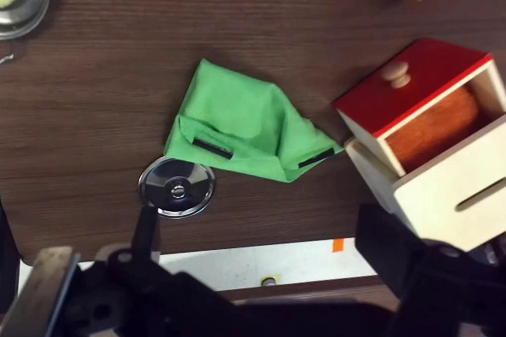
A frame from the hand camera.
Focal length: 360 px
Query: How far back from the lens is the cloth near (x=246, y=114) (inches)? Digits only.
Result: 16
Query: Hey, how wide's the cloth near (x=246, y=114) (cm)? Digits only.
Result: 11
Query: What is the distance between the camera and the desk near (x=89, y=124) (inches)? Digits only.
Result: 16
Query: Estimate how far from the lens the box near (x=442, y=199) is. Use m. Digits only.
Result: 0.36
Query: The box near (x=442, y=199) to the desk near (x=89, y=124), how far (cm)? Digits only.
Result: 37
